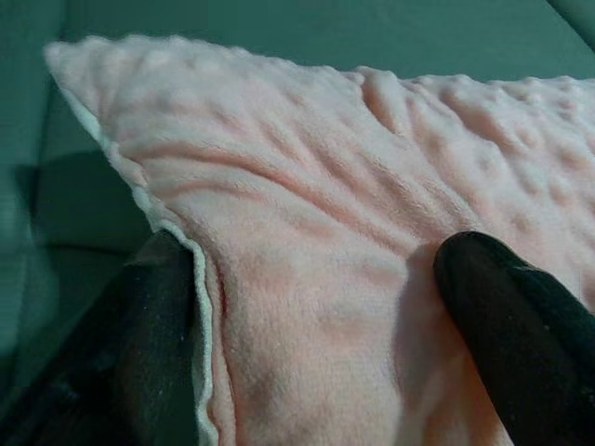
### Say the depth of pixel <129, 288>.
6.9 centimetres

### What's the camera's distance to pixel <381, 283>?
9.8 centimetres

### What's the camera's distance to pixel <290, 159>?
11.2 centimetres

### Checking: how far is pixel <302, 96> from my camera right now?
13.2 centimetres

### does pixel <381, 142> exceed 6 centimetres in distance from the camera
yes

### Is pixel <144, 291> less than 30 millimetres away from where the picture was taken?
no

